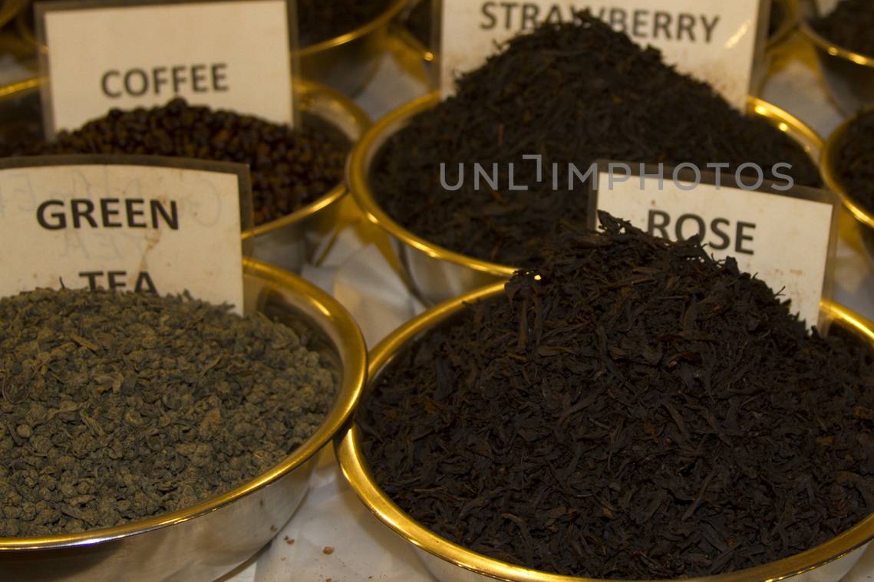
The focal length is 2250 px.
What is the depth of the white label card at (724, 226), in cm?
80.5
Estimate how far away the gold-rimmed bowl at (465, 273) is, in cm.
85.6
